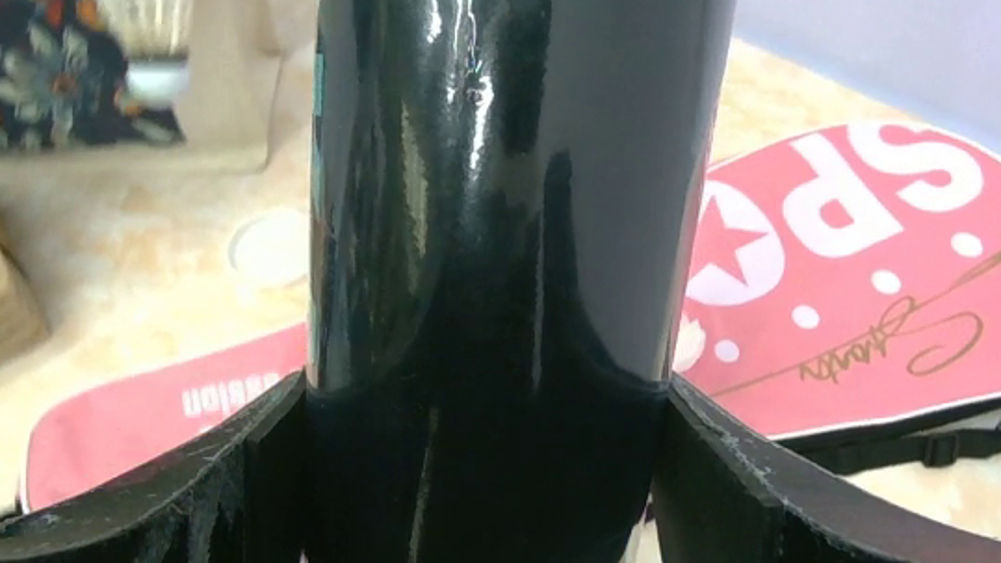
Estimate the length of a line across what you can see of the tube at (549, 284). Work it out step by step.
Actual size ≈ 5.6 cm
Endpoints: (312, 276), (681, 289)
Size in the image = sqrt((681 - 312)^2 + (289 - 276)^2) = 369 px
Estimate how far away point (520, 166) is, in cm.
9.3
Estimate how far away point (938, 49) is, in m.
0.578
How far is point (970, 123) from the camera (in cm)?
60.2
